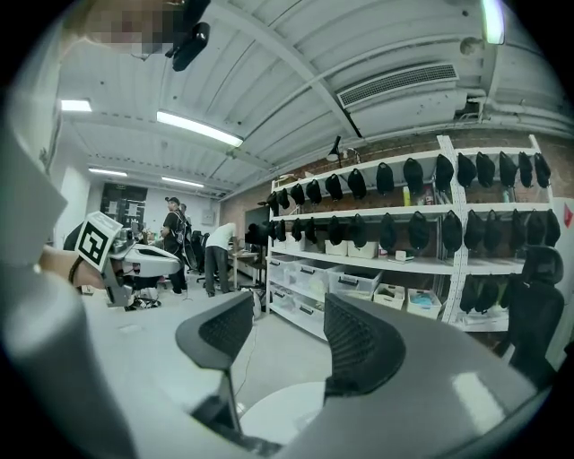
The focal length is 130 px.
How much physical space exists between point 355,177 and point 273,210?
1.152 m

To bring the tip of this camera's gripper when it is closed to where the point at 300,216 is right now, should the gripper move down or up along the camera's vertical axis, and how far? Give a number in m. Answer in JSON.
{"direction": "up", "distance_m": 0.184}

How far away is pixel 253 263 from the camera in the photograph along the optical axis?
253.3cm

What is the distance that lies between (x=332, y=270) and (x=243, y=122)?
91.58 inches

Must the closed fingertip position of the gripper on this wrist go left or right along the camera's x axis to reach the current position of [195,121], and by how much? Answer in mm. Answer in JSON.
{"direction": "left", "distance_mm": 1112}

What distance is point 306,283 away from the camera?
139.9cm

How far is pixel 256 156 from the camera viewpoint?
269.1cm

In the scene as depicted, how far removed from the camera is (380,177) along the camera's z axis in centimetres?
89.5

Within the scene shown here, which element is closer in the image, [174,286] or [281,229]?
[281,229]

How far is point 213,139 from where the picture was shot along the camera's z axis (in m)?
1.998

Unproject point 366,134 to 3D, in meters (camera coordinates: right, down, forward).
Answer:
(0.984, -1.209, 1.389)

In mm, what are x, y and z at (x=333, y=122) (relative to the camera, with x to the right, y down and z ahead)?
(632, -1541, 1621)

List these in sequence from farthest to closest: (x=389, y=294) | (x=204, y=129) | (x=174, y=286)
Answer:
1. (x=174, y=286)
2. (x=204, y=129)
3. (x=389, y=294)

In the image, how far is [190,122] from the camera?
1.145m

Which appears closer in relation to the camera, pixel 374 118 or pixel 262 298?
pixel 374 118

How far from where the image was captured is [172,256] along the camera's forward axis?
0.701ft

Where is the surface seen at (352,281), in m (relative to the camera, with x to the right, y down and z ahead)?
(0.506, 0.431, 1.001)

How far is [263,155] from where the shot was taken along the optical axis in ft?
8.727

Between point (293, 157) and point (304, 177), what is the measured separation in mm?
713

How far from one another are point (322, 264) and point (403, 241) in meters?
0.986

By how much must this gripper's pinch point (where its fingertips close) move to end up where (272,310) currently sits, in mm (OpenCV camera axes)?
(-265, 1234, 1797)

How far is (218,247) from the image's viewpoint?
2071mm

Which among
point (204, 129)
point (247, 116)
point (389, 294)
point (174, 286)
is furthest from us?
point (174, 286)

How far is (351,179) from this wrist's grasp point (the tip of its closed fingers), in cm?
118.4

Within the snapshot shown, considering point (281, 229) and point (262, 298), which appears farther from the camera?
point (262, 298)

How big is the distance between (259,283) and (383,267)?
233.9 cm

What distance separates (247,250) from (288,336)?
7.185 feet
